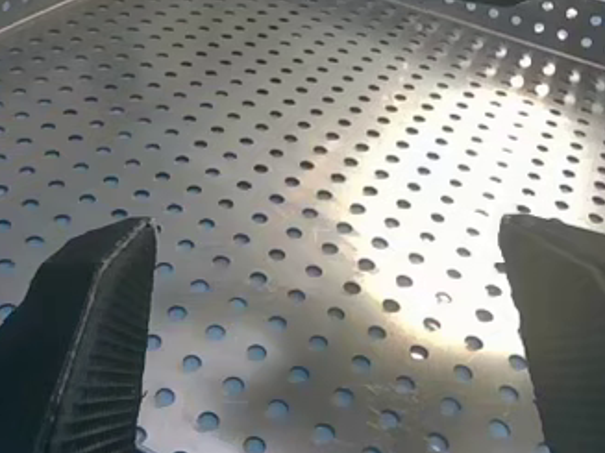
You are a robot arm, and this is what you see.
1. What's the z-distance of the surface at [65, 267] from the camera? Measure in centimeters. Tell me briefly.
Somewhere near 8.3 centimetres.
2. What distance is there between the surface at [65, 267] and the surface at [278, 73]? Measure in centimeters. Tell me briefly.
~31.9 centimetres
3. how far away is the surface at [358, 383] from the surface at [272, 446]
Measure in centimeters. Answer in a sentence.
It's about 3.7 centimetres.
